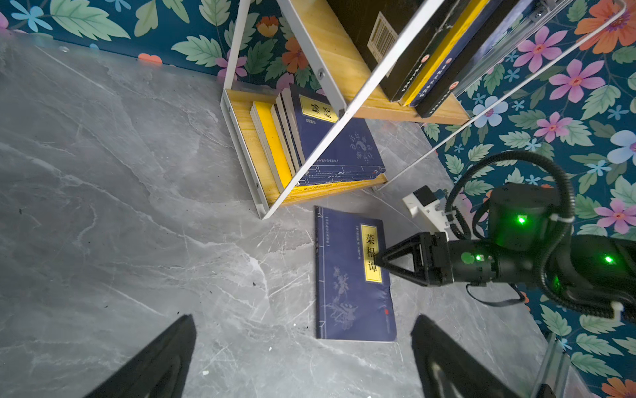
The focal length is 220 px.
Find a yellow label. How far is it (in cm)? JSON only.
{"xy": [369, 231], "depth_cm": 42.8}
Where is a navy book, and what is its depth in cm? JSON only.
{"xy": [354, 307], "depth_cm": 34.0}
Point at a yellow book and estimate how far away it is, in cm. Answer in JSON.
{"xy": [471, 17], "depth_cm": 15.2}
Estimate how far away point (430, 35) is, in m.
0.157
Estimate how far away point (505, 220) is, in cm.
26.1
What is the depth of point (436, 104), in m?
0.219
